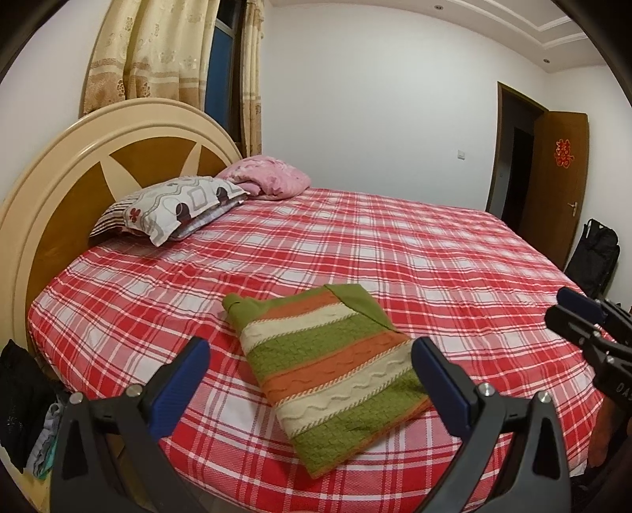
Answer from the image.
Which is more close to camera, the spot at pixel column 371, row 292 or the spot at pixel column 231, row 363?
=> The spot at pixel column 231, row 363.
what depth is the spot at pixel column 237, row 441 at
Roughly is fine. Write numbers in words.
=> Twenty-three centimetres.
Depth reading at the spot at pixel column 284, row 67? Roughly is fine. Write numbers in words.
=> One hundred sixty-three centimetres.
Work out how far the spot at pixel column 290, row 468 is from the spot at pixel column 325, row 167. Roughly is fine. Write numbers in words.
=> Two hundred twenty-four centimetres.
Which of the spot at pixel column 290, row 468 and the spot at pixel column 305, row 131 is the camera farther from?
=> The spot at pixel column 305, row 131.
distance camera the spot at pixel column 325, row 167
Roughly is fine. Write numbers in words.
=> Two hundred eleven centimetres.
